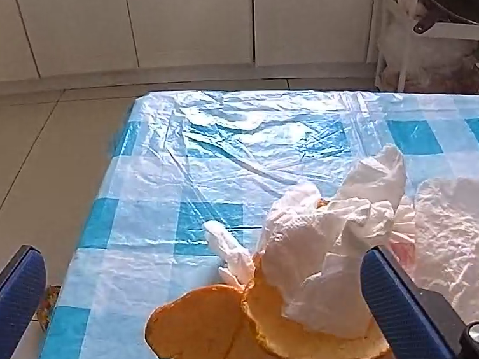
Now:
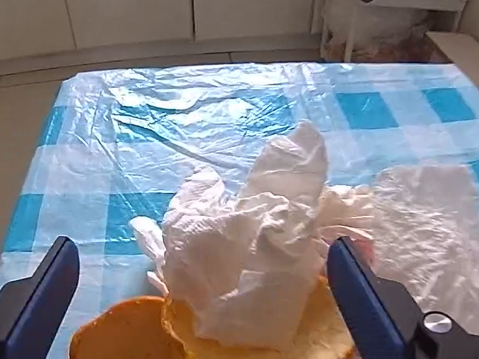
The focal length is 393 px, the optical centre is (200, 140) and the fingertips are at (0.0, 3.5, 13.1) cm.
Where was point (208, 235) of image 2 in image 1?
[303, 229]
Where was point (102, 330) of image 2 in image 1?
[175, 313]
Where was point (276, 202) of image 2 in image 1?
[361, 204]
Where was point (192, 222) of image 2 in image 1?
[291, 219]
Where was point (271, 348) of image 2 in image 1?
[333, 334]
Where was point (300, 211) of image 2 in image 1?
[380, 213]
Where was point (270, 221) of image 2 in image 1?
[354, 217]
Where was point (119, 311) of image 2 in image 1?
[194, 296]
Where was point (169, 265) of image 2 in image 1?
[267, 254]
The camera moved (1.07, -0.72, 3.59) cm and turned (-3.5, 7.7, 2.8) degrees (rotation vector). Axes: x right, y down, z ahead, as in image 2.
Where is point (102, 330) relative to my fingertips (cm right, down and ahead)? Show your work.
In image 1: (175, 313)
Lens distortion: too large to triangulate
Estimated depth ≈ 17.6 cm
Right of the camera ≈ -4.9 cm
Down from the camera ≈ 9.6 cm
From the fingertips = (right, down, depth) − fingertips = (-4.9, 9.6, 17.6) − (0.0, 3.5, 13.1) = (-4.9, 6.1, 4.5) cm
Is that point where the fingertips would close? no
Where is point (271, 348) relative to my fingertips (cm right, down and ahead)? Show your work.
In image 1: (333, 334)
Lens distortion: noticeable, but triangulation still works here
Without the rotation = (333, 334) rotated by (3.5, -7.7, -2.8) degrees = (282, 294)
Parallax in y = 294 − 348 = -54 px
Pixels from centre = 294 − 140 = 154 px
Depth = (focal length × move down − pixels from centre × move ahead) / parallax = (393 × (-0.72) − 154 × 3.59) / (-54) = (-282.96 − 552.86) / (-54) = -835.82 / (-54) = 15.5 cm
Right of the camera ≈ 3.2 cm
Down from the camera ≈ 9.3 cm
From the fingertips = (right, down, depth) − fingertips = (3.2, 9.3, 15.5) − (0.0, 3.5, 13.1) = (3.2, 5.8, 2.4) cm
Is that point where the fingertips would close? no
